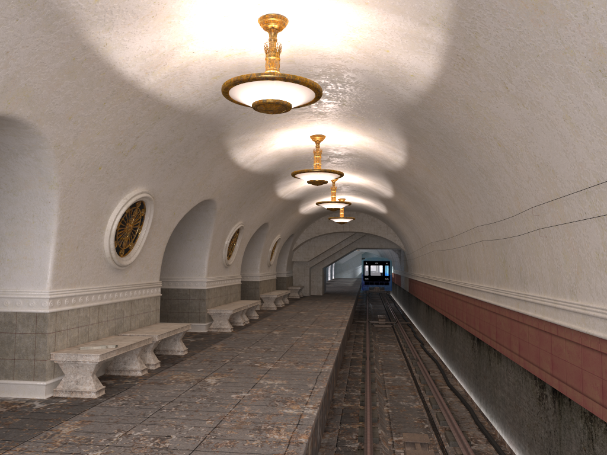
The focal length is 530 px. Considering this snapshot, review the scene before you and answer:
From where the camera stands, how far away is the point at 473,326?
9.63m

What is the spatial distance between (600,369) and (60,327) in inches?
225

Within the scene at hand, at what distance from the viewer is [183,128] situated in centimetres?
736

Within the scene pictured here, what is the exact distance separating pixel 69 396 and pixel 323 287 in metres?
21.6

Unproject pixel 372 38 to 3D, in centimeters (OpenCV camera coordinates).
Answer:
(70, -192, 536)

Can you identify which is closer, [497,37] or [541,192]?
[497,37]

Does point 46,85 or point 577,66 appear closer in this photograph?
point 577,66

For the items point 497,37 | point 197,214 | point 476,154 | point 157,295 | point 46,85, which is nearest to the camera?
point 497,37

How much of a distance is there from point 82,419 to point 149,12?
13.0 feet

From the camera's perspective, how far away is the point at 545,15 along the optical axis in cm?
336

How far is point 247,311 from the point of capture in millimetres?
14952

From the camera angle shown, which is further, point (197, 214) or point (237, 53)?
point (197, 214)

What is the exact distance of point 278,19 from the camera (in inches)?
204

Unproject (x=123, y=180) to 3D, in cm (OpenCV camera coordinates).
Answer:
(-242, -63, 705)

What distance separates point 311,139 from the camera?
33.3 feet

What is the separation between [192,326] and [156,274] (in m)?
3.15

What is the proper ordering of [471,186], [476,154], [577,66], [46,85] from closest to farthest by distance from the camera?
1. [577,66]
2. [46,85]
3. [476,154]
4. [471,186]

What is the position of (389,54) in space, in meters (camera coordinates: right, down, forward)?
(0.91, -1.83, 5.57)

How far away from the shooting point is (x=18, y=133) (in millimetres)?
5136

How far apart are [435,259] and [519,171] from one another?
910 cm

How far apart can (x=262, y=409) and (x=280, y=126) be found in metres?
5.09

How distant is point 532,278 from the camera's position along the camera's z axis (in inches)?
241

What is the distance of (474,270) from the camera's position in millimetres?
9377
